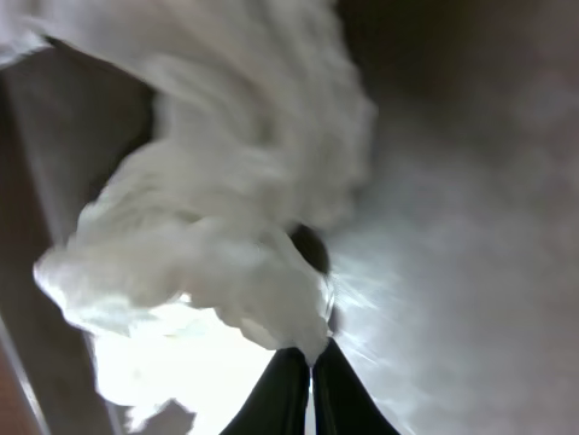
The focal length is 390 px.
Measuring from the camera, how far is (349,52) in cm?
8.9

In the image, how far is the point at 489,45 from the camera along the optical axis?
88 millimetres

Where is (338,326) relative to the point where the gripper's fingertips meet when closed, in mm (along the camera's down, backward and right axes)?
(-1, -24, 12)

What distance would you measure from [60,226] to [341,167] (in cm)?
7.7

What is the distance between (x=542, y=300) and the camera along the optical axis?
11.5 cm

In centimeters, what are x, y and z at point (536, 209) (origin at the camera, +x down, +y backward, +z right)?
(-0.2, -10.4, 6.7)

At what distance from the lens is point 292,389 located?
0.222ft

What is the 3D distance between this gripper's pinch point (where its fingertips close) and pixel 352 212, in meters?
0.039

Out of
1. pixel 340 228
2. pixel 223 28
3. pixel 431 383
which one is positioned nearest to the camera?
pixel 223 28

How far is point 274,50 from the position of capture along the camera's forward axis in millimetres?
86

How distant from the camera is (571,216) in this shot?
0.343 ft

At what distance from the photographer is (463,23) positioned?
86mm

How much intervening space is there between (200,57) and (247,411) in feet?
0.235

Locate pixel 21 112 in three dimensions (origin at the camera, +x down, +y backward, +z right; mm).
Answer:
(-25, -95, -64)

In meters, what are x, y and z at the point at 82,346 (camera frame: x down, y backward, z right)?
(0.039, -0.121, -0.063)

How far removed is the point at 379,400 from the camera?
13.1 cm

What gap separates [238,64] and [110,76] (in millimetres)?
30

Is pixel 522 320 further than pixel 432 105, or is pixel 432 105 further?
pixel 522 320

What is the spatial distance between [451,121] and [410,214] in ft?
0.085

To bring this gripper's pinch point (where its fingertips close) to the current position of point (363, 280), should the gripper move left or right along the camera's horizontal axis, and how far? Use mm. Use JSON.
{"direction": "right", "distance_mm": 19}

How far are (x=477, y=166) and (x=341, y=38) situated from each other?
0.047 m

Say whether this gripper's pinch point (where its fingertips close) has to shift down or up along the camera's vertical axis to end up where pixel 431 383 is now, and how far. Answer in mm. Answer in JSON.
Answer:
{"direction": "down", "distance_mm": 22}

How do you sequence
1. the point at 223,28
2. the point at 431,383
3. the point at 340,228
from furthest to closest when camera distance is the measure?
the point at 431,383 > the point at 340,228 > the point at 223,28

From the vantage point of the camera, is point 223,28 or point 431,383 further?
point 431,383

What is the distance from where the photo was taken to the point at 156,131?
9.5 centimetres
